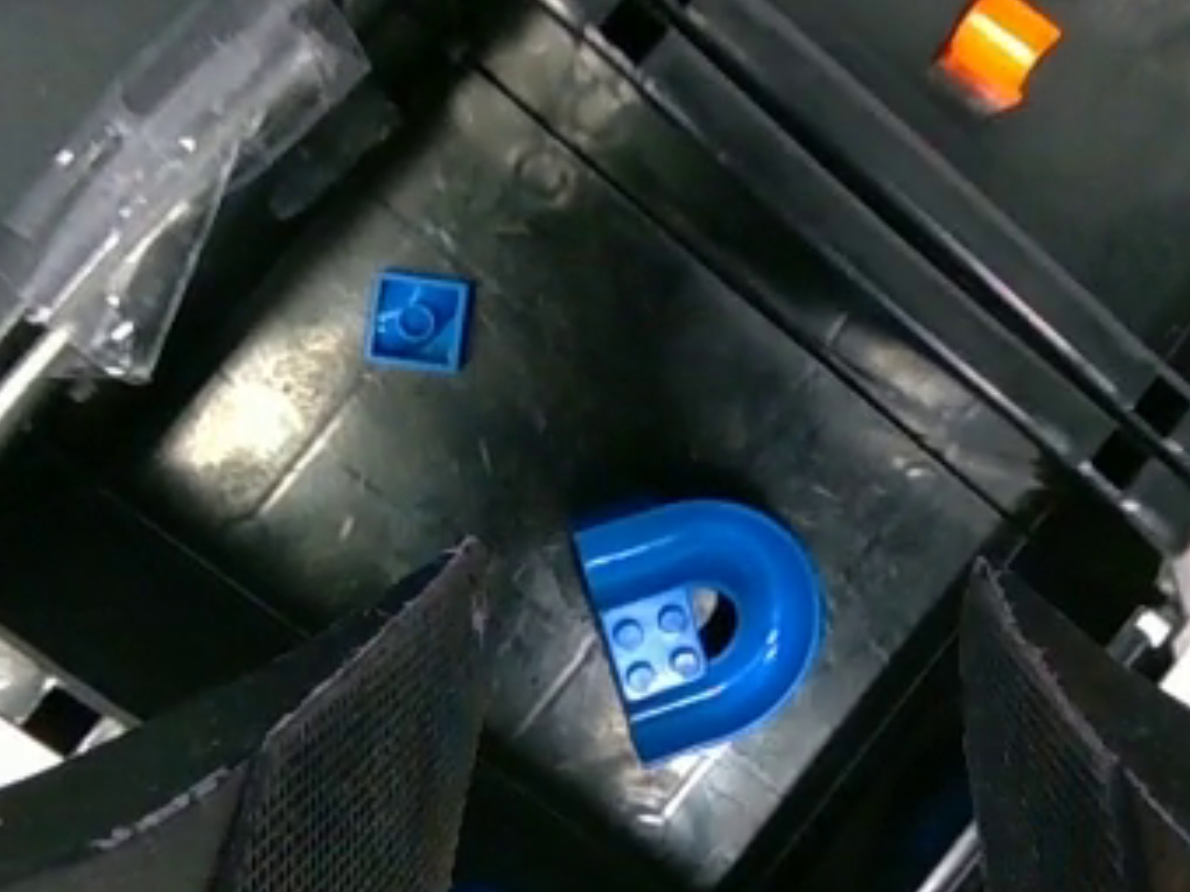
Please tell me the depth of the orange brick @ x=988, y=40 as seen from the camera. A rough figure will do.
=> 0.25m
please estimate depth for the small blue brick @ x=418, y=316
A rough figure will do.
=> 0.24m
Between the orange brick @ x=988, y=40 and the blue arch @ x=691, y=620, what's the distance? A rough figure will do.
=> 0.12m
